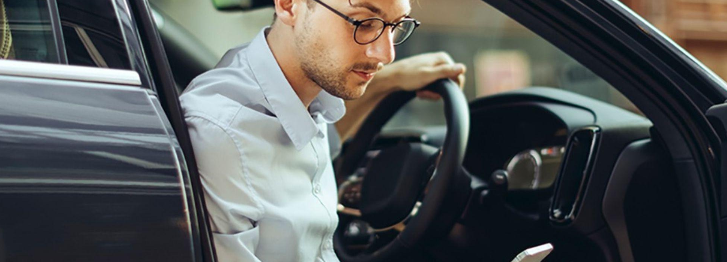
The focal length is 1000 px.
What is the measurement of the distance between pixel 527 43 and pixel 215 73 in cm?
1171

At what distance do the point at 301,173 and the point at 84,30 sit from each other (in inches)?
17.4

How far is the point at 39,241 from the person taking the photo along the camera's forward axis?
1.21m

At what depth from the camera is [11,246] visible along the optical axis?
1199 mm

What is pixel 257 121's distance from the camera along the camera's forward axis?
61.5 inches

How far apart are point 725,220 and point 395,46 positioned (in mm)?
640

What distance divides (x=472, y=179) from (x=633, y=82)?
58 cm

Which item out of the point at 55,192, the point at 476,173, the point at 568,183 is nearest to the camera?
the point at 55,192

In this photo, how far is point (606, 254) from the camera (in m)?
1.93

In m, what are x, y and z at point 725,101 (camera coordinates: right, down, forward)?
(0.61, -0.05, 1.69)

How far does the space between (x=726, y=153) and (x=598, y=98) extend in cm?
868

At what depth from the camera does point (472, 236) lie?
2.30m

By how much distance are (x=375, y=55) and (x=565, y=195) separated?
1.97 feet

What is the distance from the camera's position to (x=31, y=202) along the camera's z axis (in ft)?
3.99

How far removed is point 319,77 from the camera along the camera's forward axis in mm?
1646

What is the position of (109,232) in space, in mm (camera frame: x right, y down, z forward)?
(-322, 129, 1267)

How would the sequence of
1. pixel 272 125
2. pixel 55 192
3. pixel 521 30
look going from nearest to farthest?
pixel 55 192 → pixel 272 125 → pixel 521 30

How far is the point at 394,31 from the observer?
1.71 m

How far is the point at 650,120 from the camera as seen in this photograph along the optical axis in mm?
1854

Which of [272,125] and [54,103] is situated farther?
[272,125]

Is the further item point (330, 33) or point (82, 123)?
point (330, 33)

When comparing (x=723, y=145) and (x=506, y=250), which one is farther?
(x=506, y=250)

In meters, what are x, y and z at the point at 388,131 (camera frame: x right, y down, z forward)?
(0.07, 0.00, 2.60)
